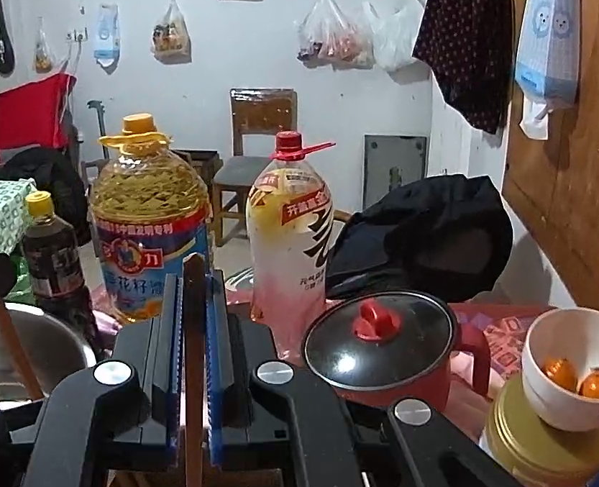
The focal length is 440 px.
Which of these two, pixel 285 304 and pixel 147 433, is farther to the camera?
pixel 285 304

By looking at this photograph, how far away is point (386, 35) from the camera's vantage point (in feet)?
7.054

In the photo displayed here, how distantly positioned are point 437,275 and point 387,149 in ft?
5.896

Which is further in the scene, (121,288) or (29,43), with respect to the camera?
(29,43)

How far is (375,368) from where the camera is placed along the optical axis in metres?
0.424

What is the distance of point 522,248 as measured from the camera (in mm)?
1033

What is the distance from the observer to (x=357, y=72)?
2325 mm

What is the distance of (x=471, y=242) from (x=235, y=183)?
5.234ft

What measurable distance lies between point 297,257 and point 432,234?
37.3 cm

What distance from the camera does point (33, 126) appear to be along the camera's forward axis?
2337 mm

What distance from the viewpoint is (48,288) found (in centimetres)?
49.5

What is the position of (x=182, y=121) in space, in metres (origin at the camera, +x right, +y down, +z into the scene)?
(-0.706, -0.739, 2.554)

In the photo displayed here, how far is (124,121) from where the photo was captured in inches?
20.68

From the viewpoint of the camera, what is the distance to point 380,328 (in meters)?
0.447

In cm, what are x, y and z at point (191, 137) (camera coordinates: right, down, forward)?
(-65.4, -64.6, 259.5)

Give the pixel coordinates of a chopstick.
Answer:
(195,470)

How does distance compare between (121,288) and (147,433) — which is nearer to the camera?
(147,433)

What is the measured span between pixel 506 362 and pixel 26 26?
3.200 metres
